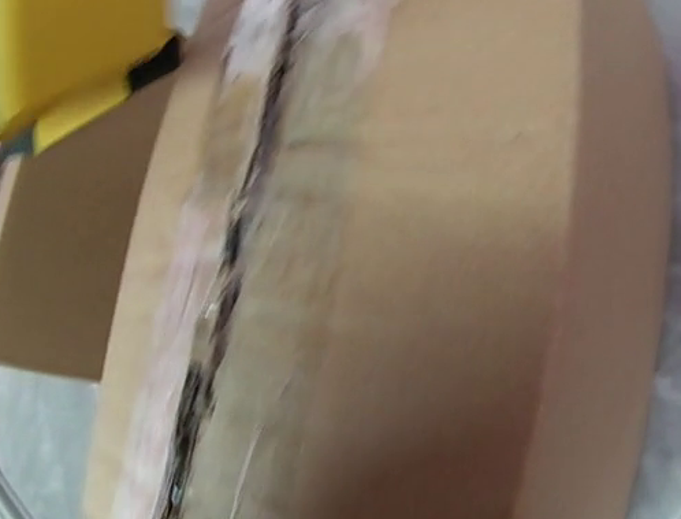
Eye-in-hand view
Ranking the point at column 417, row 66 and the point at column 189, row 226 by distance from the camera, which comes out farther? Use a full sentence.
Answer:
Comparing the point at column 417, row 66 with the point at column 189, row 226, the object at greater depth is the point at column 189, row 226.
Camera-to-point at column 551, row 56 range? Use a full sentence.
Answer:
Measured from the camera, the point at column 551, row 56 is 10.0 cm away.
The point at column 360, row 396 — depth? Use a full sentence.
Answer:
Seen from the camera, the point at column 360, row 396 lies at a depth of 10.4 cm.
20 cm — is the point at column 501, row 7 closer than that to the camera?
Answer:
Yes.
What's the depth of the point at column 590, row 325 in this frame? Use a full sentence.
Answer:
The z-distance from the camera to the point at column 590, row 325 is 10.6 cm.
